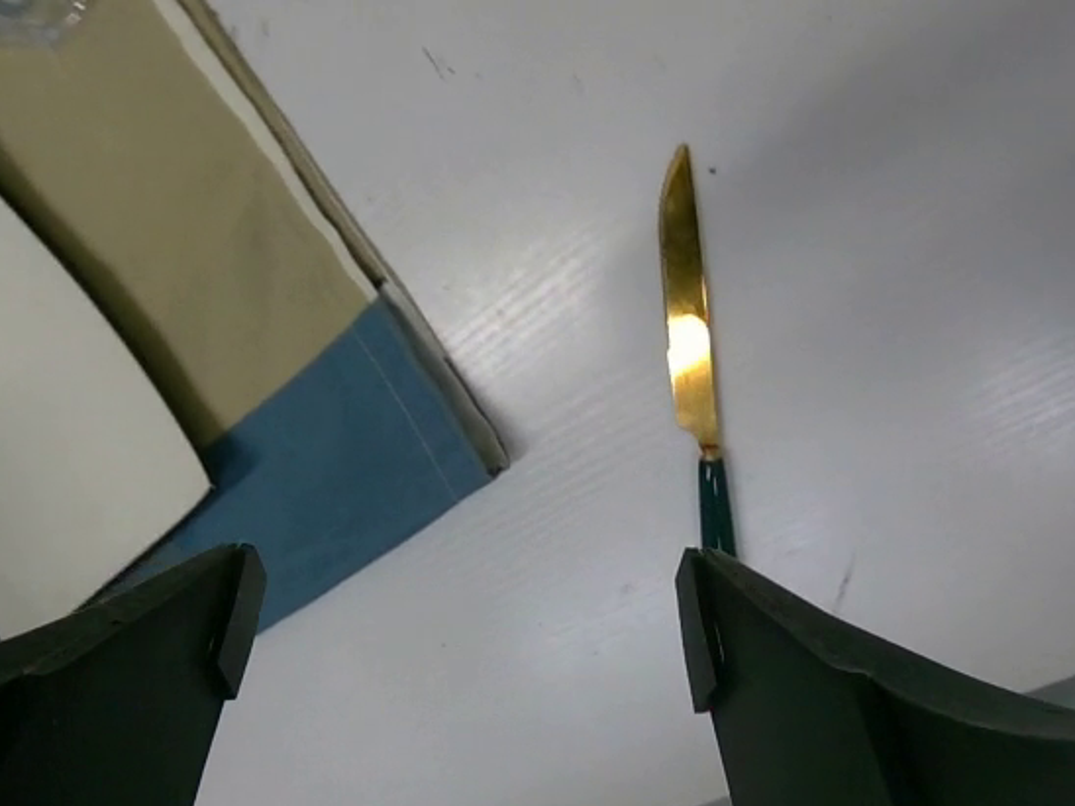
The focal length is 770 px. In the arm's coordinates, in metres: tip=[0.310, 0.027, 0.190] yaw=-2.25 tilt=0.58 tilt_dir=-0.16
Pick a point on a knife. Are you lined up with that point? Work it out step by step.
Knife: at (685, 299)
Where the gripper would land: (624, 359)
Offset right in the image ≈ 0.022 m
Offset up in the image ≈ 0.025 m
Image right, in the arm's axes = (cos(yaw), sin(yaw)) = (cos(-2.25), sin(-2.25)) = (-0.628, -0.778)
Image up, in the arm's axes = (-sin(yaw), cos(yaw)) = (0.778, -0.628)
Move = offset right · image right + offset up · image up = 0.022 · (-0.628, -0.778) + 0.025 · (0.778, -0.628) = (0.006, -0.033) m
New position = tip + move = (0.310, 0.027) + (0.006, -0.033) = (0.316, -0.006) m
Distance to move = √(0.006² + (-0.033)²) = 0.034 m
Lined up (within 0.02 m)? 0.034 ≥ 0.02, so no
